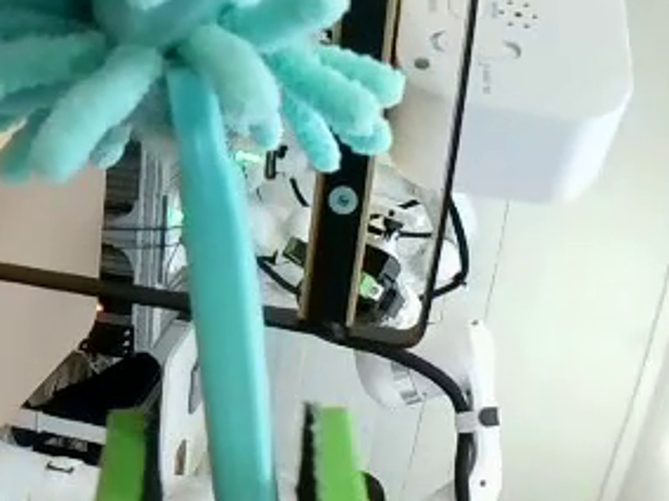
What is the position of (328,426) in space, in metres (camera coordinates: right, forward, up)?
(0.000, 0.134, -0.028)

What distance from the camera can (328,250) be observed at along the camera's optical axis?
0.23 meters

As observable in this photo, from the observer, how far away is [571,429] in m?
3.79

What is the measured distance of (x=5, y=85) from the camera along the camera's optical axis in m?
0.13

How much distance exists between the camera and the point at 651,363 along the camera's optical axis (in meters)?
3.65

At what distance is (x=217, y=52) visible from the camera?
13.0cm

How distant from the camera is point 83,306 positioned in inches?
41.32

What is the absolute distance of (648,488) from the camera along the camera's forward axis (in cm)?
345.7

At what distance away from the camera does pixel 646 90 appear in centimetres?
332.8

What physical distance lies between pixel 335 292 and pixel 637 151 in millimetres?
3434

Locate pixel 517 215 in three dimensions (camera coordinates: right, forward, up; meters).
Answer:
(0.764, 3.514, 0.142)

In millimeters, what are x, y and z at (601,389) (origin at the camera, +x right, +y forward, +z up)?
(1216, 3709, -620)

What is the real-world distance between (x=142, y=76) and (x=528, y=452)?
12.983ft

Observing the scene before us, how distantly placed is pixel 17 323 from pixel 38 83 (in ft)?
2.51

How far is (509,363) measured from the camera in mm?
3700

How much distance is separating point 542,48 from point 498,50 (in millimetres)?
13

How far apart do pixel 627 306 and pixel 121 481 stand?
3.71m
